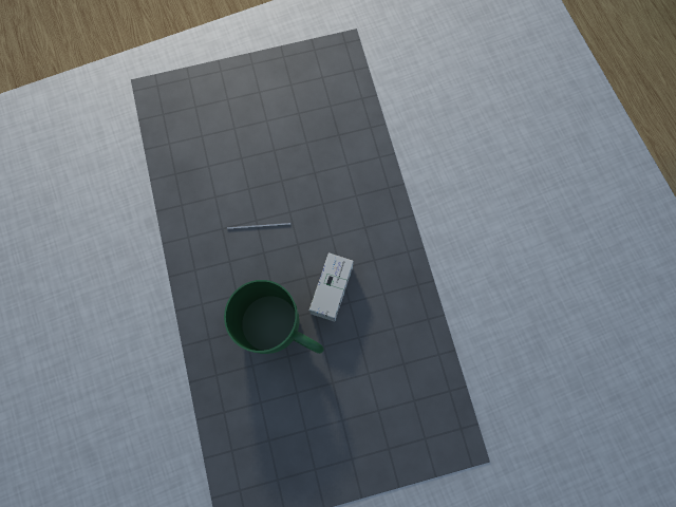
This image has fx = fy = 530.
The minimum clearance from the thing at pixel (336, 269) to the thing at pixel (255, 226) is 67 millimetres.
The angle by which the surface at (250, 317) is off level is 1 deg.
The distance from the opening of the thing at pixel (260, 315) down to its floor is 84 millimetres.
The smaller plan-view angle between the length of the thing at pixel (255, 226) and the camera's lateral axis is 4 deg.
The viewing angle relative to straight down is 13 deg.
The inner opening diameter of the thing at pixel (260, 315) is 75 millimetres.
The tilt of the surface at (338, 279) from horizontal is 0 deg.
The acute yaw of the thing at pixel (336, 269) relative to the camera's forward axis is 17 deg.
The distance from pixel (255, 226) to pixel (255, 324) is 126 millimetres.
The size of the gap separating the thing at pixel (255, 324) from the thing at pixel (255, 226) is 88 millimetres.
